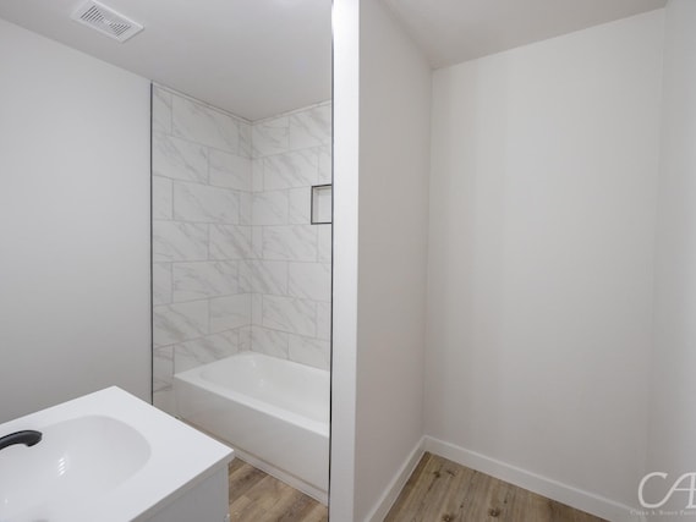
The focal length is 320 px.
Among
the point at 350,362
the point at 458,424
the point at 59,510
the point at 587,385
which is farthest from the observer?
the point at 458,424

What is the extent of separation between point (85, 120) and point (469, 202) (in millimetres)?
2090

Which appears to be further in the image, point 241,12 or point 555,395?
point 555,395

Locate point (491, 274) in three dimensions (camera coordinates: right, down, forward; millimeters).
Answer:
(810, 77, 1872)

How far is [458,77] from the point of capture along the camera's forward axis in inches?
75.5

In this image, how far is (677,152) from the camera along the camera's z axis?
1.31 metres

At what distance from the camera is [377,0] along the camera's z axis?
4.52 ft

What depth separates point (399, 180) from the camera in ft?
5.33

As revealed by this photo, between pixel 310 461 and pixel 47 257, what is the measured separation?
1635mm

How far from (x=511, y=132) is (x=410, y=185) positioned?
625mm

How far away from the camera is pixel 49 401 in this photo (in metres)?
1.38

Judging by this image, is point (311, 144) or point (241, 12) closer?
point (241, 12)

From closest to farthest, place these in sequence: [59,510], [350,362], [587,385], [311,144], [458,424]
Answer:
[59,510] → [350,362] → [587,385] → [458,424] → [311,144]

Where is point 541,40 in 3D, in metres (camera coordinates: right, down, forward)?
(0.99, -1.14, 1.71)

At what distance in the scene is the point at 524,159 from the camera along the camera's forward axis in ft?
5.80

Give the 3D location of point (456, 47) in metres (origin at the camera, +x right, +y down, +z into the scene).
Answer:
(0.58, -1.16, 1.76)

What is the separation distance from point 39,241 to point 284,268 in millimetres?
1444

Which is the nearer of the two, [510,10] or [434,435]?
[510,10]

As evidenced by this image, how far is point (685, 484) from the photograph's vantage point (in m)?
1.14

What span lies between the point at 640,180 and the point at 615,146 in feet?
0.63

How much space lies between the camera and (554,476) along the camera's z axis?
5.71 feet

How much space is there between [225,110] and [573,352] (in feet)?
8.51

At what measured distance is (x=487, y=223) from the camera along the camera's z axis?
1871mm
